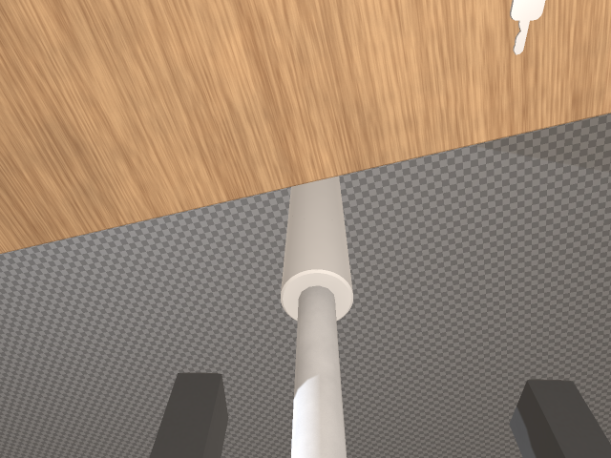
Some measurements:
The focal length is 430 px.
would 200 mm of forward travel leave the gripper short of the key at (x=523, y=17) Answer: Yes
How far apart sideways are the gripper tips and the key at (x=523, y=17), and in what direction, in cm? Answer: Approximately 16.7 cm right.
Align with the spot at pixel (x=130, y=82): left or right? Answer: It's left for the spot at pixel (x=130, y=82).
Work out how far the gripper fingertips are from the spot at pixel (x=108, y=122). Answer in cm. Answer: Close to 42.4 cm.
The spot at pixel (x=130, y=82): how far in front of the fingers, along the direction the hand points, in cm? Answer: Approximately 35.6 cm.
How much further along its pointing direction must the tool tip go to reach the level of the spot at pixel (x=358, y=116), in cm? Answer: 35.8 cm forward.
